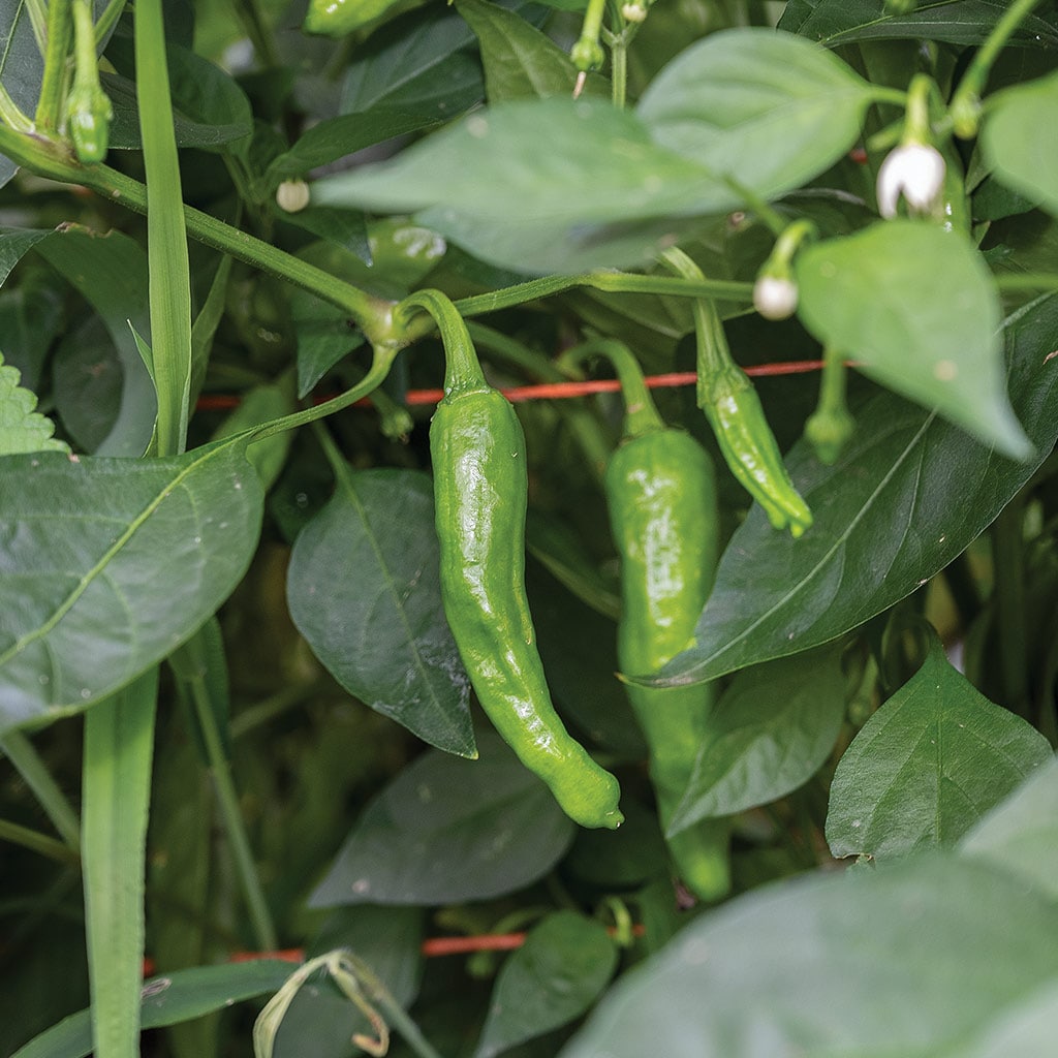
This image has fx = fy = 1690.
The front-to-back separation from the glossy leaf at <382, 605> back to the red string at <542, 390> is 5.0 cm.
As far as I can tell, the long curved green pepper at <665, 604> is 32.4 cm from the camera.
Checking the green plant stem at <232, 818> against the white pepper flower at <910, 178>, the farther from the camera turns out to be the green plant stem.
